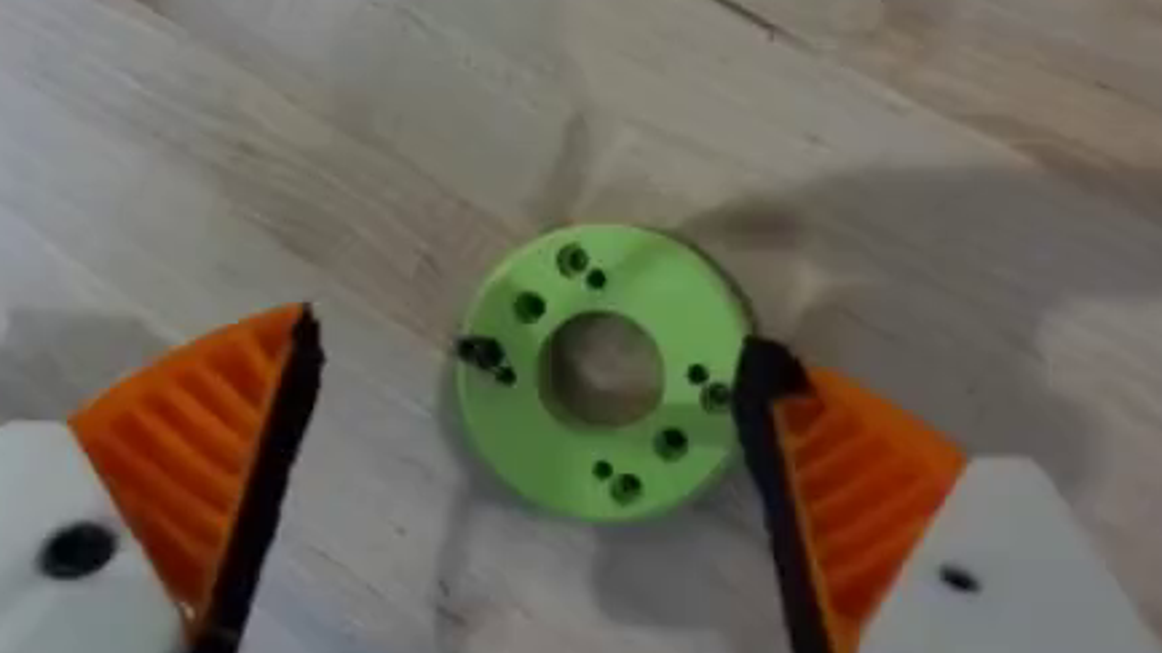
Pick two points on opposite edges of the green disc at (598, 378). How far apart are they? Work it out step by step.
Real size ≈ 8.5 cm
Opposite edges: (583, 517), (615, 227)
Size in pixels = sqrt((615 - 583)^2 + (517 - 227)^2) = 292 px
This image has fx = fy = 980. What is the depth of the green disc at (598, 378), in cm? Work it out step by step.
Distance from the camera = focal length * real size / size in pixels = 980 * 8.5 / 292 = 28.5 cm
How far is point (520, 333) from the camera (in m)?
0.29
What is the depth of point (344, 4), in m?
0.32
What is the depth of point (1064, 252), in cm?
26.8
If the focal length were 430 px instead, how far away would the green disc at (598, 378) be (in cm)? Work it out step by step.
Distance from the camera = focal length * real size / size in pixels = 430 * 8.5 / 292 = 12.5 cm
